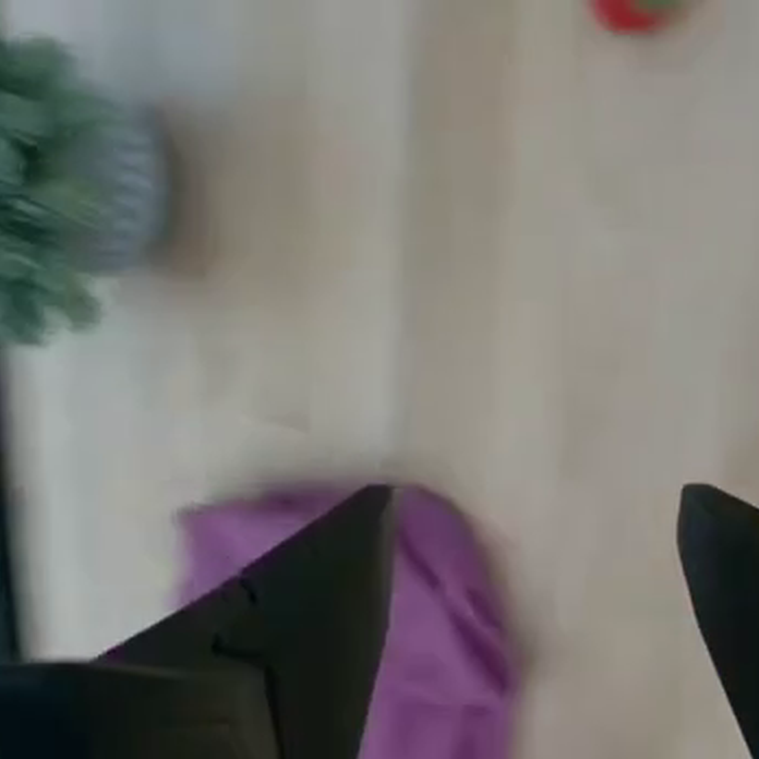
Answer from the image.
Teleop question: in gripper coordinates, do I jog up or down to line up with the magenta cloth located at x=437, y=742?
down
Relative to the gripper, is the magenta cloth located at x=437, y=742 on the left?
yes
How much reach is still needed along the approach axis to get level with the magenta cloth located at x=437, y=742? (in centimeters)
13.7cm
